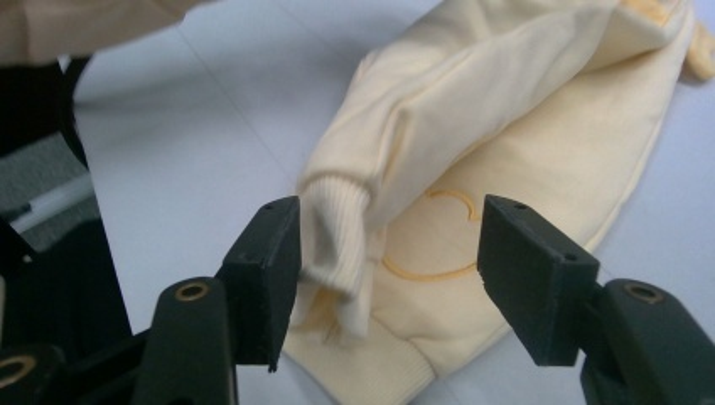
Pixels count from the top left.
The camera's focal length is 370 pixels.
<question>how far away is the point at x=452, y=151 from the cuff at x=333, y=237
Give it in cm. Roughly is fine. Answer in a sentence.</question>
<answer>The cuff at x=333, y=237 and the point at x=452, y=151 are 8 centimeters apart.</answer>
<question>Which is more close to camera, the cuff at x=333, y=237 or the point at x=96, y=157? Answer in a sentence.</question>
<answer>Of the cuff at x=333, y=237 and the point at x=96, y=157, the one in front from the camera's view is the cuff at x=333, y=237.</answer>
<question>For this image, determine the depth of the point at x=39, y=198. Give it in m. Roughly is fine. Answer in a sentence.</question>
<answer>Relative to the camera, the point at x=39, y=198 sits at a depth of 1.12 meters.</answer>
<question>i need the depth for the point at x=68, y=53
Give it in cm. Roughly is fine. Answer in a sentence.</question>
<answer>In camera coordinates, the point at x=68, y=53 has a depth of 24 centimeters.</answer>
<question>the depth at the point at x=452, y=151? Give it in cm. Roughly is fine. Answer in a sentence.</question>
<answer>The distance from the camera to the point at x=452, y=151 is 17 centimeters.</answer>
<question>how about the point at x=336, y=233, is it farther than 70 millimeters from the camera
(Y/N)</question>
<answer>Y</answer>
